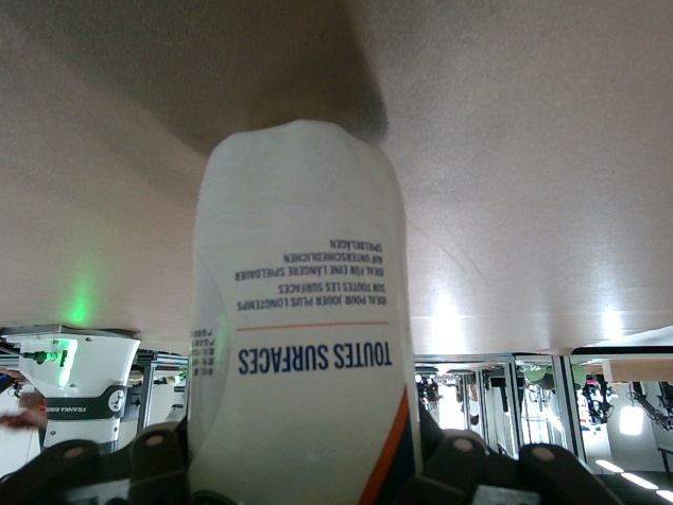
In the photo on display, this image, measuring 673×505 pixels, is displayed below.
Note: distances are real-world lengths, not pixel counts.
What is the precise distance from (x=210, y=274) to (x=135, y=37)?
64mm

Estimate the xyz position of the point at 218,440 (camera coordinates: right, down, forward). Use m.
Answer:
(-0.029, 0.046, 0.100)

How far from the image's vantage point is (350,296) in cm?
11.0

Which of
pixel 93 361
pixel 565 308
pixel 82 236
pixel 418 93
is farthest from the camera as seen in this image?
pixel 93 361

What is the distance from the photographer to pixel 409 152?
15.8 cm

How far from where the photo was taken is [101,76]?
0.120 metres

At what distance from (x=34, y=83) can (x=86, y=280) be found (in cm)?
28.6

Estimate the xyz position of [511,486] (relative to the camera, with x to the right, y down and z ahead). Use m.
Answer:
(0.044, 0.059, 0.101)

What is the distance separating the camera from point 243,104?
0.431 feet

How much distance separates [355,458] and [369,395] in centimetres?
1.5

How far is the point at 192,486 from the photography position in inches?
3.96

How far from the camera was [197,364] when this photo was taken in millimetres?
111

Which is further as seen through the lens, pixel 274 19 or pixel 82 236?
pixel 82 236

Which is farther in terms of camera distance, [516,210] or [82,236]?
[82,236]

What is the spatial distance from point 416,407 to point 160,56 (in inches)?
4.70

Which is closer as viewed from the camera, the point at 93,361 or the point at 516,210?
the point at 516,210

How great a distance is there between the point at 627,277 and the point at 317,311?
34.8cm

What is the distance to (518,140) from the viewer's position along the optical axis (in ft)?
0.493

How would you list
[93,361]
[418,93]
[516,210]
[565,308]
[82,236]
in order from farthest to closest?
[93,361], [565,308], [82,236], [516,210], [418,93]

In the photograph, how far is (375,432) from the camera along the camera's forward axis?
10.1 centimetres

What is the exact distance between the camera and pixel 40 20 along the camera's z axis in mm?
102

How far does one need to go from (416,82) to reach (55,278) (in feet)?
1.192

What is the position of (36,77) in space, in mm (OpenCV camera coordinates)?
(-88, -51, 121)
